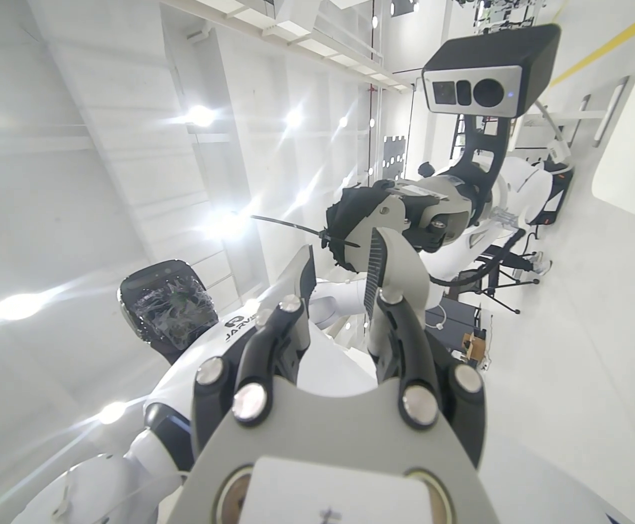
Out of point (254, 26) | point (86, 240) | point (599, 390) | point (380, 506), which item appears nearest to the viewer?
point (380, 506)

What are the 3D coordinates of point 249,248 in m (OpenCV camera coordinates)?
(-1.573, -0.344, 5.418)

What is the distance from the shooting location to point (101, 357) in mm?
4044

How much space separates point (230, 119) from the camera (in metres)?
4.249

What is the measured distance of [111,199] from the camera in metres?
3.568

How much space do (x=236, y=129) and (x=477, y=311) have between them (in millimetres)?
5827

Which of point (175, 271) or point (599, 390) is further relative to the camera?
point (599, 390)

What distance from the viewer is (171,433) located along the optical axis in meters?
0.359

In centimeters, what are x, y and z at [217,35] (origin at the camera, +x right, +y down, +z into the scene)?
(-167.6, -384.2, 363.9)

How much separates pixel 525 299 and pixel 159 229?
558.2cm

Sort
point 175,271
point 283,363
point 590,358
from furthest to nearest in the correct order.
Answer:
point 590,358
point 175,271
point 283,363

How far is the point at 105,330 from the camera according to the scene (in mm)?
3977

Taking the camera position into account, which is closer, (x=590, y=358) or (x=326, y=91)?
(x=590, y=358)

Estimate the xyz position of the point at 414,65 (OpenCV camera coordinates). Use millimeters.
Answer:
(2741, -5549, 5627)

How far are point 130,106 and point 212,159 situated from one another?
1246mm

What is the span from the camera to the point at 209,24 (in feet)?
11.827

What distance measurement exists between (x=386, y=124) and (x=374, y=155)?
111.9 cm

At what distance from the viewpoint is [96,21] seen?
9.609 feet

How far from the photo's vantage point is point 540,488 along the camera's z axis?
0.250 m

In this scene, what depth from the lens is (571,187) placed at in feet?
6.496

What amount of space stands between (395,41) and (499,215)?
842.4cm

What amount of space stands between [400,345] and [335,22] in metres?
7.258

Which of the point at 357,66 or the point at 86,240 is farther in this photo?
the point at 357,66
